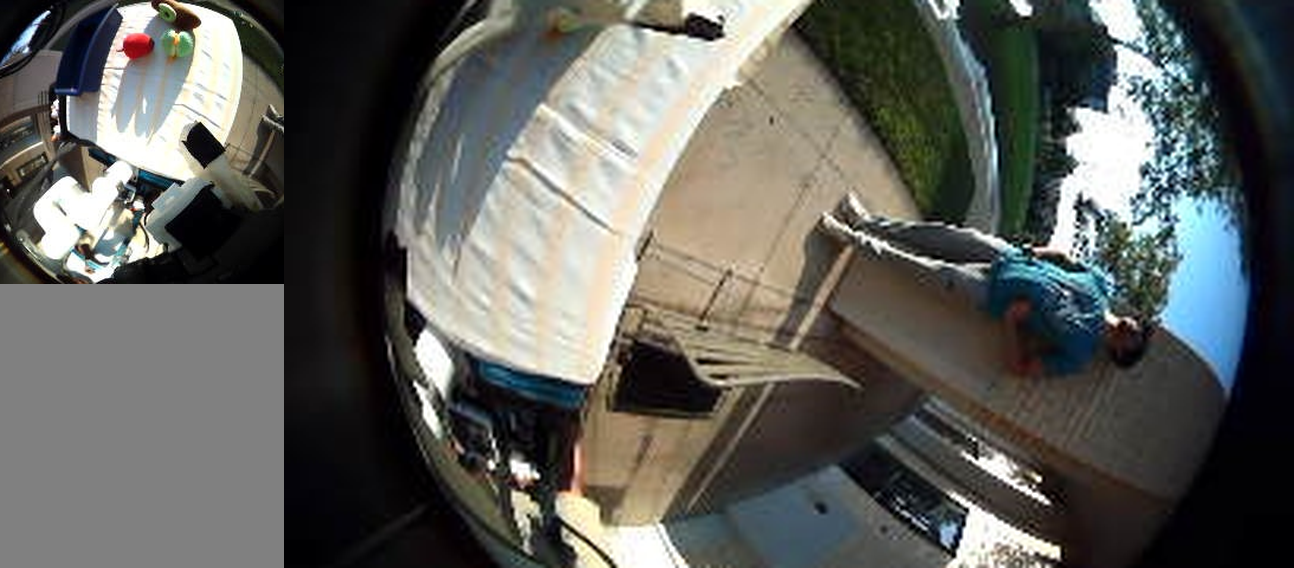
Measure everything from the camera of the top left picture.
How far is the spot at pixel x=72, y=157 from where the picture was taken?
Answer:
approximately 2.288 meters
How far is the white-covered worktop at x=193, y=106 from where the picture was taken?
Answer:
approximately 0.207 meters
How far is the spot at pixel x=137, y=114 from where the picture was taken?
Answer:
approximately 0.271 meters
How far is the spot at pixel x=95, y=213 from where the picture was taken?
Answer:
approximately 0.185 meters
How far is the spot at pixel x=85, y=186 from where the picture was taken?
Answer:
approximately 2.630 meters
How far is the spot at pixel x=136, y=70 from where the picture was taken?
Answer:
approximately 0.224 meters
